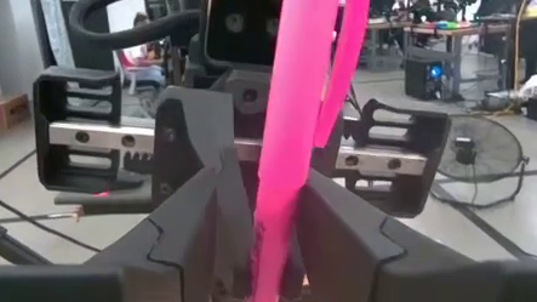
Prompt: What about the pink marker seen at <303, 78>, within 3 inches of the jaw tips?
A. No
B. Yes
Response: B

